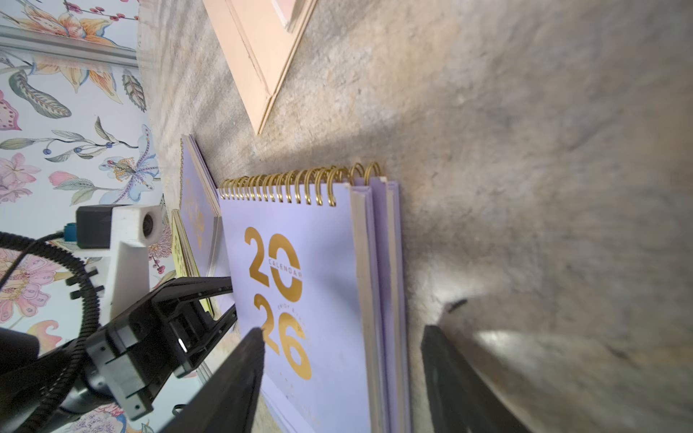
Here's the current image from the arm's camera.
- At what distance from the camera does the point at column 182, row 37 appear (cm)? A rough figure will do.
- 29 cm
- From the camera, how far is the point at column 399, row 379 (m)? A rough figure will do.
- 0.10 m
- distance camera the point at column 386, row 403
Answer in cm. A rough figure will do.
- 10 cm
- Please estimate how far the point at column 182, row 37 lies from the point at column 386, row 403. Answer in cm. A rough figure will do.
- 39 cm
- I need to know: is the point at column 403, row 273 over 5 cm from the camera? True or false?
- True
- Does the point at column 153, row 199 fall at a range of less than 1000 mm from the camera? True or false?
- True
